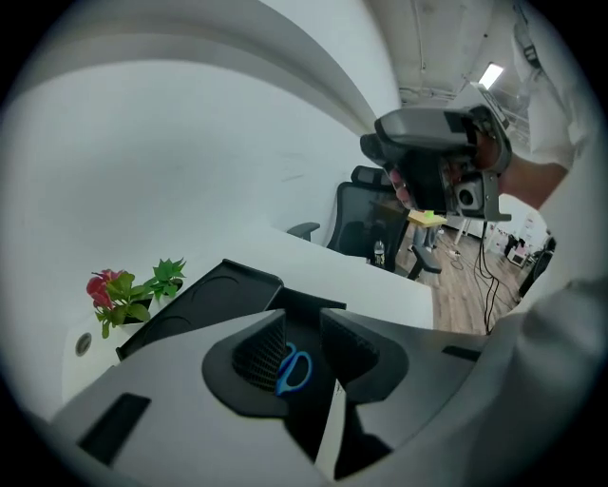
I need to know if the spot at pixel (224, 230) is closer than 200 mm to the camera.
Nope

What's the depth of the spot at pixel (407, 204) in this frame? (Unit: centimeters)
The camera sees the spot at pixel (407, 204) at a depth of 14.3 cm.

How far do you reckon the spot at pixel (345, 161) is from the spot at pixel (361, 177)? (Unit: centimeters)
The distance from the spot at pixel (345, 161) to the spot at pixel (361, 177) is 18.1 cm.

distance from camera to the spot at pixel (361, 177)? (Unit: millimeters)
Measured from the camera, the spot at pixel (361, 177) is 902 mm away.

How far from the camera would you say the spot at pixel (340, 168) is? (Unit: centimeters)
In camera coordinates, the spot at pixel (340, 168) has a depth of 92.5 cm.

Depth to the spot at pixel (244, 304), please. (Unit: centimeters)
The camera is separated from the spot at pixel (244, 304) by 18.9 cm.

